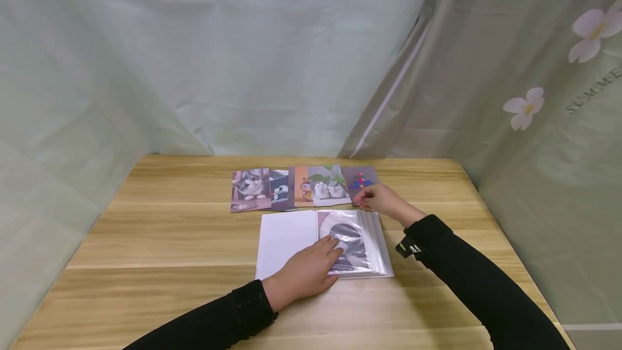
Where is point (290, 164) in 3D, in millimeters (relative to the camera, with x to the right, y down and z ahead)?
(-92, -36, 699)

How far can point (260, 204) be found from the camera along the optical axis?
591 millimetres

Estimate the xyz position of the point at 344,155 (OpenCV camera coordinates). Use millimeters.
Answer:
(78, -71, 731)

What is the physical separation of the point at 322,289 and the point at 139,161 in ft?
2.171

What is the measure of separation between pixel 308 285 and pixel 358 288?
14.9 centimetres

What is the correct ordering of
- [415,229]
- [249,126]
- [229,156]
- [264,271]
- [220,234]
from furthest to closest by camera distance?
[229,156]
[249,126]
[220,234]
[264,271]
[415,229]

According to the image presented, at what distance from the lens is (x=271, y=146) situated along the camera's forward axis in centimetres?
69.3

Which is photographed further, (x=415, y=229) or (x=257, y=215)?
(x=257, y=215)

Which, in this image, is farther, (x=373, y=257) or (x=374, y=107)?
(x=374, y=107)

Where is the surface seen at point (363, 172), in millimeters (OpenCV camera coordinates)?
(133, -10, 702)

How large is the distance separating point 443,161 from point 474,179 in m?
0.105

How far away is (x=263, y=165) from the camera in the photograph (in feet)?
2.257

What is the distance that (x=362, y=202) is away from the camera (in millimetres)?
549

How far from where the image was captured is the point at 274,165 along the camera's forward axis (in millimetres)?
691

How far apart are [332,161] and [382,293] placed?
41.5 centimetres

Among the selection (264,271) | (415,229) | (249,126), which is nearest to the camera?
(415,229)

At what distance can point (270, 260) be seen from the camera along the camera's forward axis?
0.493 m

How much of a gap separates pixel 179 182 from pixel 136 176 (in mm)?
133

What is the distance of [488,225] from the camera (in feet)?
1.981

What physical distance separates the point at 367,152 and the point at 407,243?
0.360 meters

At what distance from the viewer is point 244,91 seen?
535 millimetres

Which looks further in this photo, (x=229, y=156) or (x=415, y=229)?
(x=229, y=156)

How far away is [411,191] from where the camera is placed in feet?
2.186
